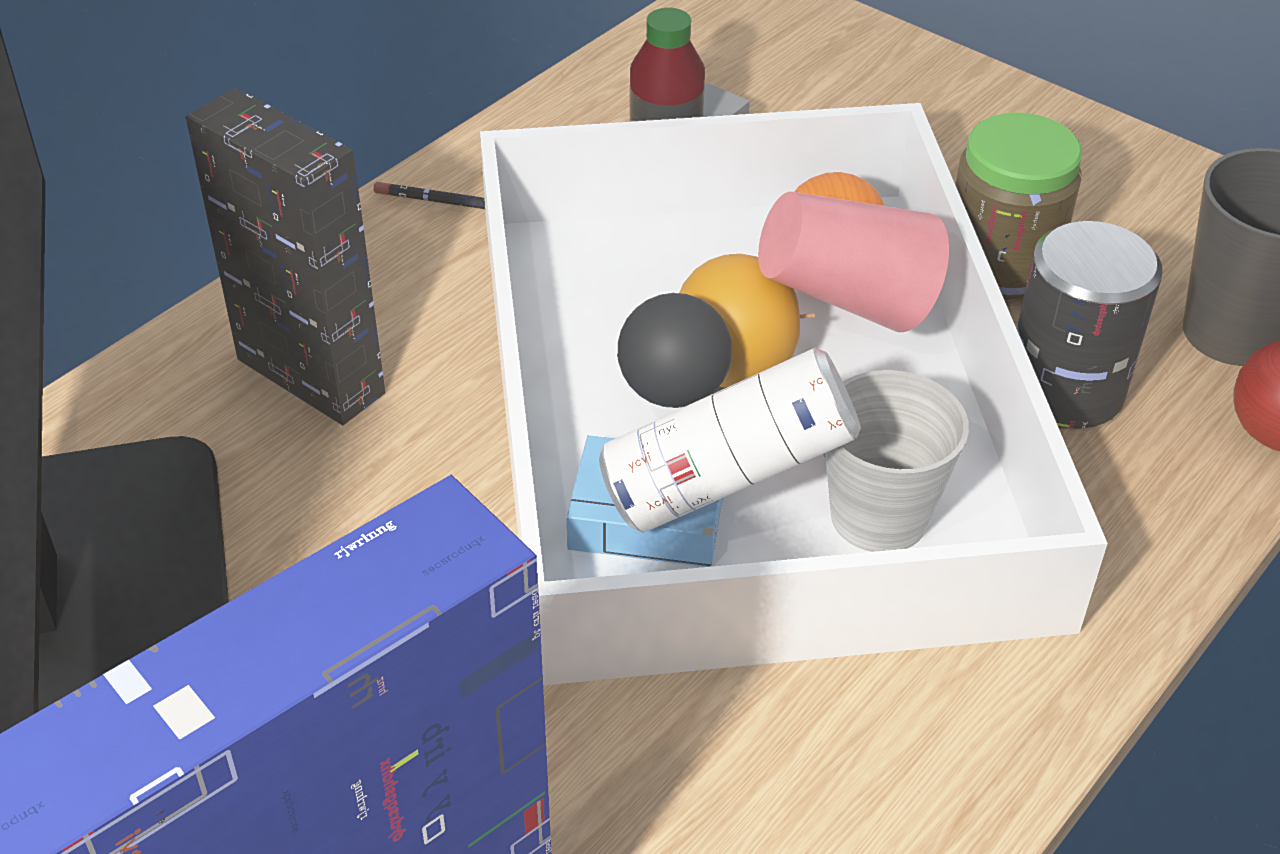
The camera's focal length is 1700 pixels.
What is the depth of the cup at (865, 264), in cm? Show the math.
True size ≈ 11.0 cm
Edges: (759, 248), (944, 277)
Size in the image = √((944 − 759)² + (277 − 248)²) = 187 px
Distance = focal length × true size / size in the image = 1700 × 11.0 / 187 = 100.0 cm
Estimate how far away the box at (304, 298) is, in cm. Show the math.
True size ≈ 19.8 cm
Edges: (262, 102), (330, 417)
Size in the image = √((330 − 262)² + (417 − 102)²) = 322 px
Distance = focal length × true size / size in the image = 1700 × 19.8 / 322 = 104.5 cm
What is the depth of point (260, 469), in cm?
101.0
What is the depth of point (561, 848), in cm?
83.2
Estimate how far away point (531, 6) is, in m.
3.07
